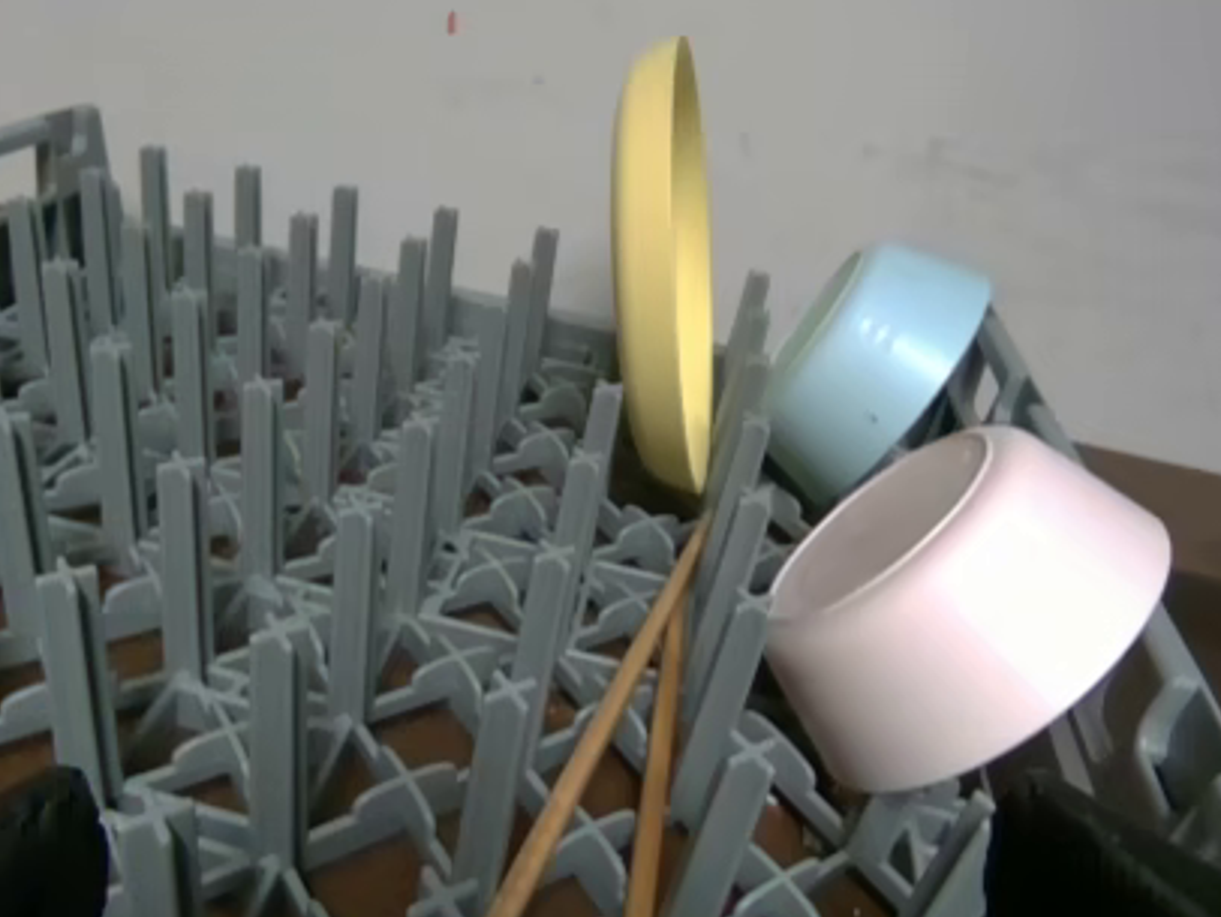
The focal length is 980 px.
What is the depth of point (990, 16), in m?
0.500
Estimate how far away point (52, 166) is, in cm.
50.3
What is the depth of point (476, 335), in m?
0.555
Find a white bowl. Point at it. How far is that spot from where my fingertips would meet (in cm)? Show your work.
Where the fingertips would meet: pixel (524, 828), depth ~ 9.5 cm
White bowl: pixel (969, 584), depth ~ 24.1 cm
Ahead = object depth - fingertip depth = 24.1 - 9.5 = 14.6 cm
Right of the fingertips ~ 10.9 cm
Down from the fingertips ~ -0.8 cm
Distance = sqrt(ahead**2 + right**2 + down**2) = sqrt(14.6**2 + 10.9**2 + (-0.8)**2) = 18.2 cm
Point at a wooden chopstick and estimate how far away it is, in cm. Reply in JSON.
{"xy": [536, 855], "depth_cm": 24.7}
